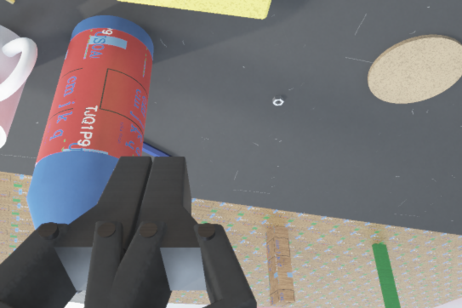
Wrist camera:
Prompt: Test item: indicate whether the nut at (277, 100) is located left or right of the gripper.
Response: Aligning the TCP with the nut at (277, 100) requires a shift to the right.

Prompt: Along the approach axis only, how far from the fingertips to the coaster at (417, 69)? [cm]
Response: The along-axis distance from the fingertips to the coaster at (417, 69) works out to 25.7 cm.

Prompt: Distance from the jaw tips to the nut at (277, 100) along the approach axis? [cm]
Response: Looking down the gripper's axis, the fingertips are behind the nut at (277, 100) by 26.2 cm.

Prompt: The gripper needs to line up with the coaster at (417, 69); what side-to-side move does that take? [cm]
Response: In the left-right direction, the coaster at (417, 69) is displaced from the claw by 18.2 cm to the right.

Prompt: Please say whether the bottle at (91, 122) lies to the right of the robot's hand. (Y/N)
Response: N.

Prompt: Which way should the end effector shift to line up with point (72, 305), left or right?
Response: To reach point (72, 305), the hand has to go left.

